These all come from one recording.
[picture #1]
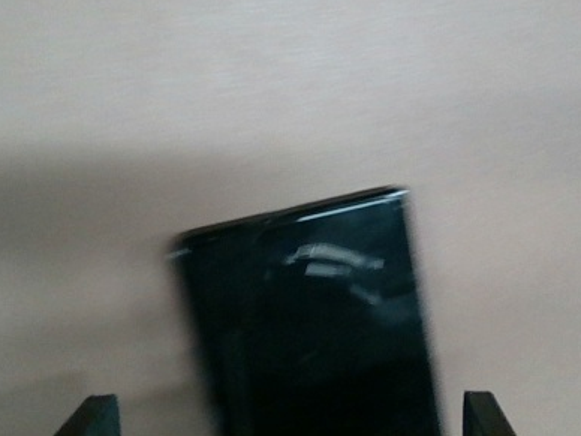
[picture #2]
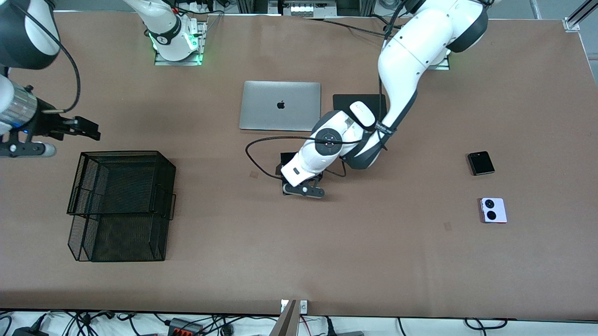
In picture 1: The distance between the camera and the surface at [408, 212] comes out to eighteen centimetres.
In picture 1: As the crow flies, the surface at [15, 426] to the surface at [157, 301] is five centimetres.
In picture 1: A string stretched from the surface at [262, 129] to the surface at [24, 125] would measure six centimetres.
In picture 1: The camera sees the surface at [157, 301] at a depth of seventeen centimetres.
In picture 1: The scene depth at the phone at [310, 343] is eighteen centimetres.
